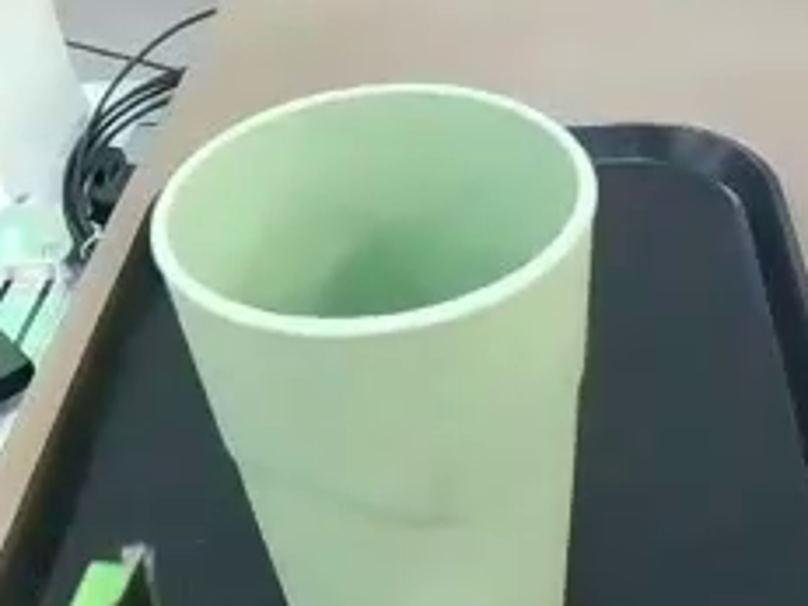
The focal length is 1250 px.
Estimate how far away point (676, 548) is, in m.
0.365
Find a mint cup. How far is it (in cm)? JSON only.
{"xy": [372, 253], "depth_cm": 29.3}
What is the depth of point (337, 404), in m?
0.221
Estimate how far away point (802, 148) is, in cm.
54.5
